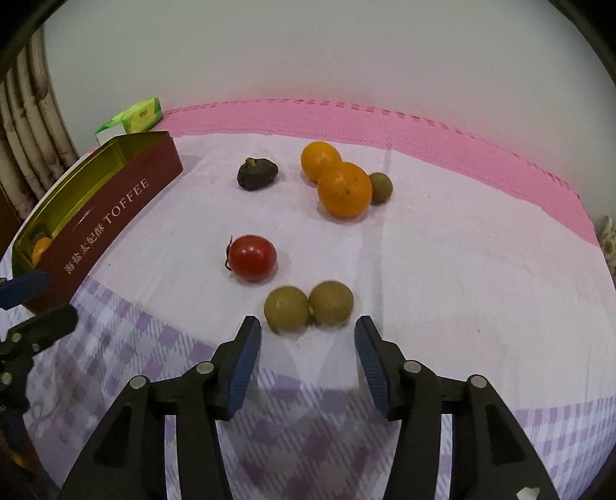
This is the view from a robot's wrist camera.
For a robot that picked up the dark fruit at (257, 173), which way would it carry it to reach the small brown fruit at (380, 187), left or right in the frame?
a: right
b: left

a

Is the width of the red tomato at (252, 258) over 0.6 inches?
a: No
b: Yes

b

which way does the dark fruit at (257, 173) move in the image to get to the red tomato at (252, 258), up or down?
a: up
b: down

b

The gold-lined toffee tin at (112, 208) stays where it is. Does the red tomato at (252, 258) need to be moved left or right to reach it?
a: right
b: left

b

